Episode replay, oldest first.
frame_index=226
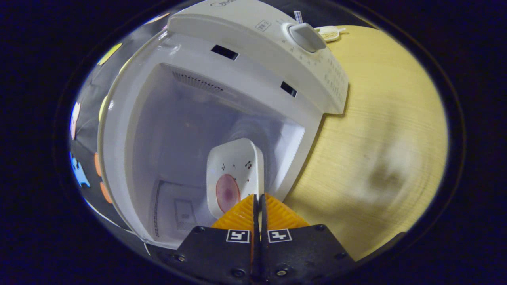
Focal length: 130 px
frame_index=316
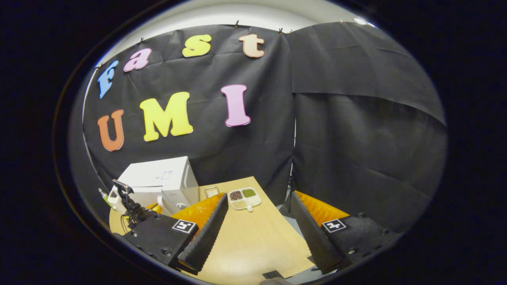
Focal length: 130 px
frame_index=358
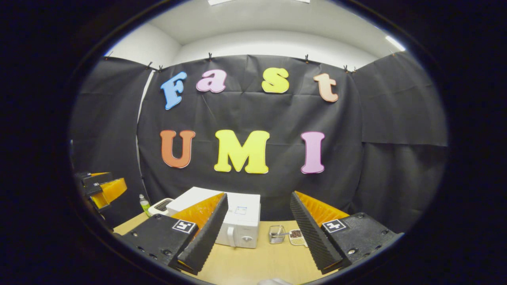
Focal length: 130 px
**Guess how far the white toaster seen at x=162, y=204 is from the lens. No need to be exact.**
It's 51cm away.

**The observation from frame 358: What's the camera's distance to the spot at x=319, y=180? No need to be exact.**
Estimated at 75cm.

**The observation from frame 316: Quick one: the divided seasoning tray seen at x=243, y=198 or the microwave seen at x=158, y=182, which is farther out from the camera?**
The divided seasoning tray sits farther back.

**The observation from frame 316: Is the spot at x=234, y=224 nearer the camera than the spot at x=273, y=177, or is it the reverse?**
The closer one is the spot at x=234, y=224.

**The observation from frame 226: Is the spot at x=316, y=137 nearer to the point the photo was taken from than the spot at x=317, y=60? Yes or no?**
no

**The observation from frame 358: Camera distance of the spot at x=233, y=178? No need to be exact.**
The depth is 80cm.

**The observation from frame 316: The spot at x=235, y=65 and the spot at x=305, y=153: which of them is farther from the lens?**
The spot at x=305, y=153, by depth.

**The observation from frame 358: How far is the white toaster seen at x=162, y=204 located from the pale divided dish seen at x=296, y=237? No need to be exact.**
78cm or so.

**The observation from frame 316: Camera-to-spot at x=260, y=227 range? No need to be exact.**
That's 43cm.

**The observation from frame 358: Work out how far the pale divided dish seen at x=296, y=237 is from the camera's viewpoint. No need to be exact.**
The depth is 48cm.

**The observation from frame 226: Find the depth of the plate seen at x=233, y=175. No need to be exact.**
About 19cm from the camera.

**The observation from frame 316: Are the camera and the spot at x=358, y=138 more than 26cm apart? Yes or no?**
yes

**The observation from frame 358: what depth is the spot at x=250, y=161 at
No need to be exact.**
79cm or so.

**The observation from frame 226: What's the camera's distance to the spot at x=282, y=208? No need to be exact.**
About 10cm.

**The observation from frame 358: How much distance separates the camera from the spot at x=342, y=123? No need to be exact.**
Roughly 73cm.

